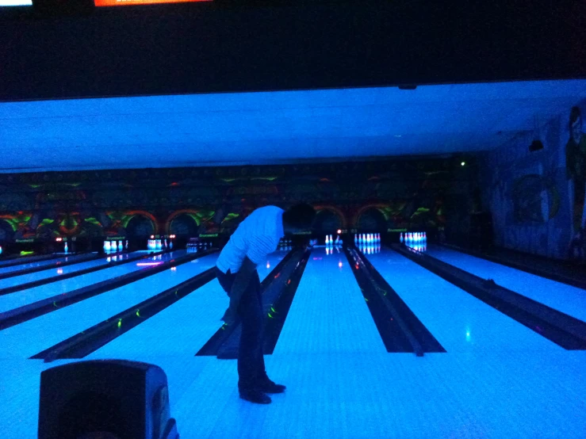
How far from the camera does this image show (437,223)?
11.8 m

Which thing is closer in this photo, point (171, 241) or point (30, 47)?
point (30, 47)

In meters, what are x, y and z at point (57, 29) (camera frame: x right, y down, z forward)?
(-1.10, -0.89, 2.26)

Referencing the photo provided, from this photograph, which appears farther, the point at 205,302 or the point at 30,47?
the point at 205,302

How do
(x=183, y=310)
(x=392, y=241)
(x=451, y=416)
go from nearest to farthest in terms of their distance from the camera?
(x=451, y=416) → (x=183, y=310) → (x=392, y=241)

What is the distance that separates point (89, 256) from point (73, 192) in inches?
113

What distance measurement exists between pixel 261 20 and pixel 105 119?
4.95 m

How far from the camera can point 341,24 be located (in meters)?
2.21

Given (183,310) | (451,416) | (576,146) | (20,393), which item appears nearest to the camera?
(451,416)

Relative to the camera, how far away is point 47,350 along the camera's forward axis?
10.8 feet

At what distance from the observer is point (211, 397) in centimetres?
238

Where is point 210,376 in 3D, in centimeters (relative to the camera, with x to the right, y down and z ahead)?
(-46, 88, 270)

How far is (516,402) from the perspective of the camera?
2.22m

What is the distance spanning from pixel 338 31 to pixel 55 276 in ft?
21.2

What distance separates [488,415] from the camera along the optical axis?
2.09 meters

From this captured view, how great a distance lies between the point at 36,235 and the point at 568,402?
12.9 meters

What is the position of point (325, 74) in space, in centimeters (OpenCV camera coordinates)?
(15, -68, 227)

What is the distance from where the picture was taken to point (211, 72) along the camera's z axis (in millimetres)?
2299

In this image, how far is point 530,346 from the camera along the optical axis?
3.12 meters

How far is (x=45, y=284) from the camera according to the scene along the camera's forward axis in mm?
6465

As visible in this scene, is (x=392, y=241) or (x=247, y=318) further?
(x=392, y=241)

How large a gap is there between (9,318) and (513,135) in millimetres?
8295

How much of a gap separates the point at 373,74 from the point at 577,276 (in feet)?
16.1
